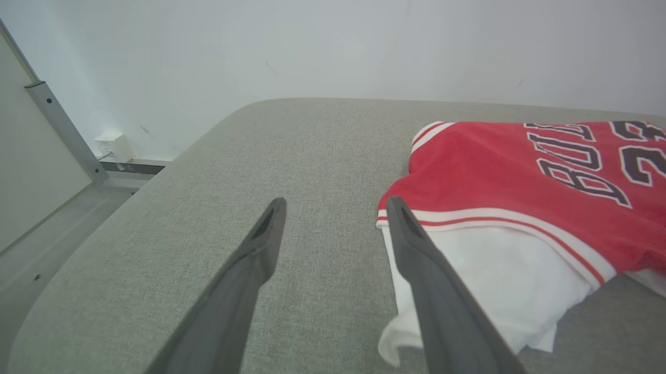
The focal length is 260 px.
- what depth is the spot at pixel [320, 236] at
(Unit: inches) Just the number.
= 8.2
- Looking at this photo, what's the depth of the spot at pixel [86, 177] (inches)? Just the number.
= 27.2
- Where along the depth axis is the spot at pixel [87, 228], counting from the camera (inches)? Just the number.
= 27.7
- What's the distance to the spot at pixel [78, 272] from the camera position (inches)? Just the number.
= 8.2
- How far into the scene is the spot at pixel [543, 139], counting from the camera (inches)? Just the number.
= 8.7
